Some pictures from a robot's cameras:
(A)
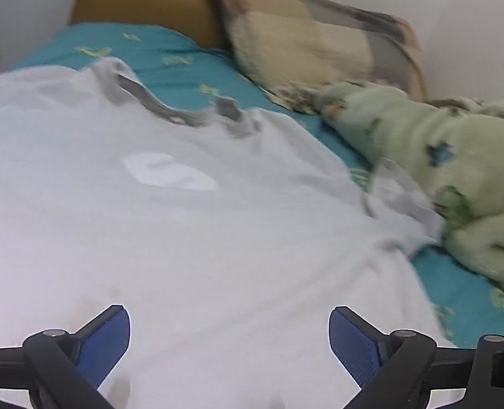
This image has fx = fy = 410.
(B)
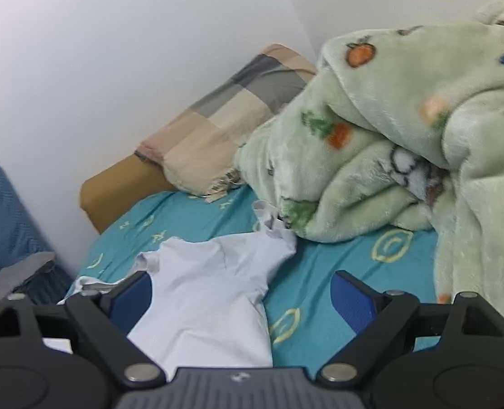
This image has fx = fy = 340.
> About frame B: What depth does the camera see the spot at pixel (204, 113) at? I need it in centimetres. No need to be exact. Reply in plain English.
About 111 cm from the camera.
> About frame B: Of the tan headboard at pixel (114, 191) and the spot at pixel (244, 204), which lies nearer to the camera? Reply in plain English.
The spot at pixel (244, 204), it seems.
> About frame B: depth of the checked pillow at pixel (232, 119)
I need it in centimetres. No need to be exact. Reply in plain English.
Roughly 107 cm from the viewpoint.
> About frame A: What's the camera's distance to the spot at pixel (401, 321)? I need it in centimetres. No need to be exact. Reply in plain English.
33 cm, roughly.
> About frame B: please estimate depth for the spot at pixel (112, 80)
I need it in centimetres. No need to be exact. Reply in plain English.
Roughly 120 cm from the viewpoint.
